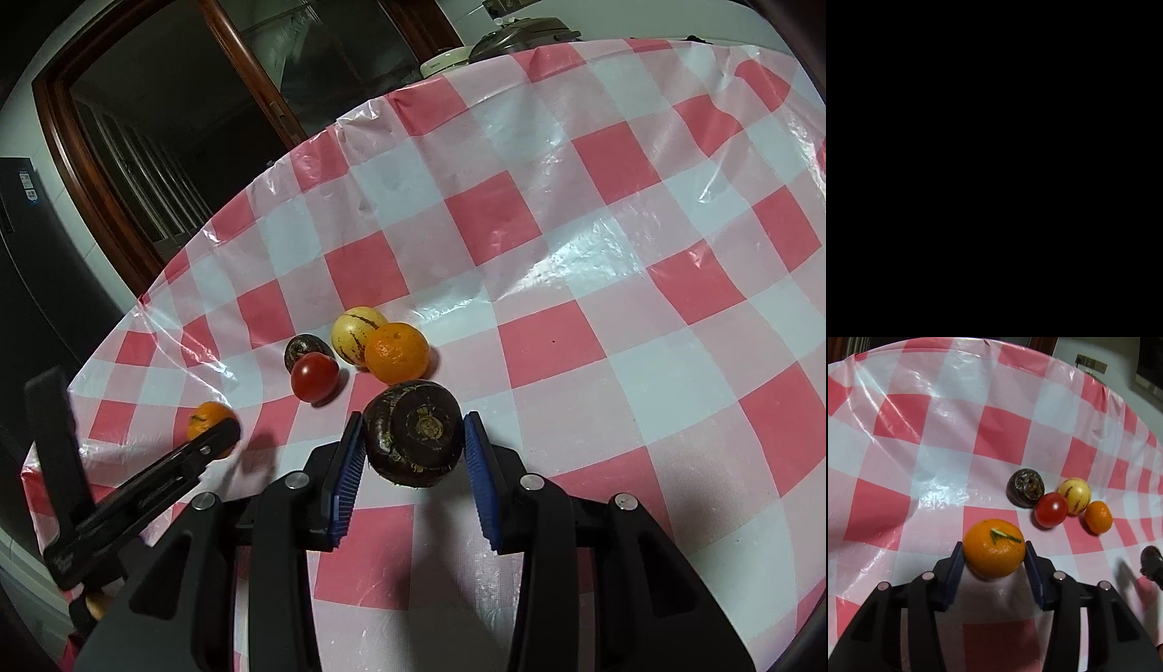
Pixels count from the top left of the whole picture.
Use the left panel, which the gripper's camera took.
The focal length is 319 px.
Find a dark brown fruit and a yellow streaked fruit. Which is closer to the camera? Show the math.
Dark brown fruit: at (413, 432), depth ≈ 10.7 cm
Yellow streaked fruit: at (357, 332), depth ≈ 21.5 cm
Depths: 10.7 < 21.5
Closer: dark brown fruit
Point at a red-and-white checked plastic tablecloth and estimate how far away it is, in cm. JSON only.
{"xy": [592, 232], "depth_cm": 18.9}
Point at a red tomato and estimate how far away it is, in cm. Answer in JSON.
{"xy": [313, 377], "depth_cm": 22.0}
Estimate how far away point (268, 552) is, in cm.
4.9
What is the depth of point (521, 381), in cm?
16.5
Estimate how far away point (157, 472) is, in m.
0.115
